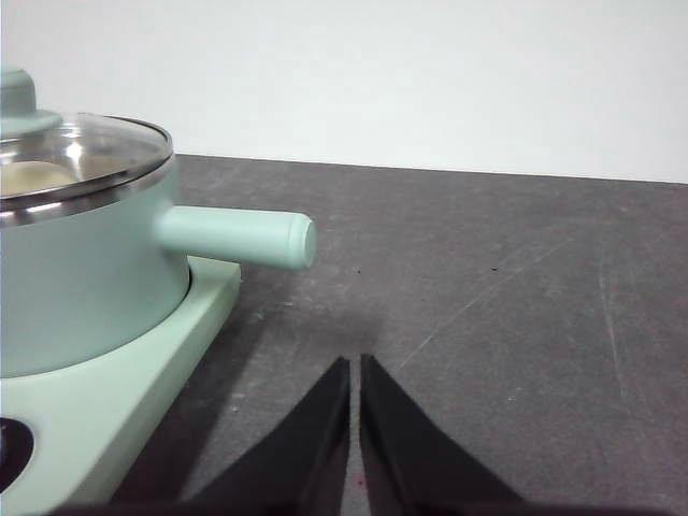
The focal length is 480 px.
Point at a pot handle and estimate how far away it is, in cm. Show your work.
Location: (242, 235)
Edges: (156, 227), (315, 243)
Apparent size = √((315 − 156)² + (243 − 227)²) = 160 px
Real size ≈ 8.5 cm
Distance = focal length × real size ÷ apparent size = 480 × 8.5 ÷ 160 = 25.5 cm
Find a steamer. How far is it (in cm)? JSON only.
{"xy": [87, 270], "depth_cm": 23.4}
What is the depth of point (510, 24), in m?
0.621
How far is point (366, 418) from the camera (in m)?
0.105
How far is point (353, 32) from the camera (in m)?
0.649
